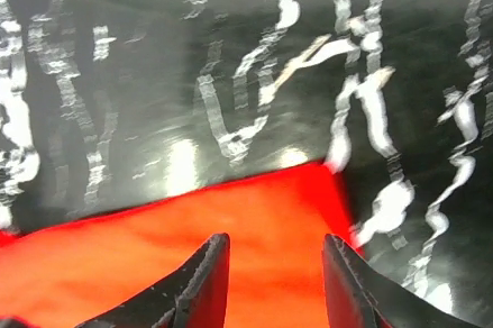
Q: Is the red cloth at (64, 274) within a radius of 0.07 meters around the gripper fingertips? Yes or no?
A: no
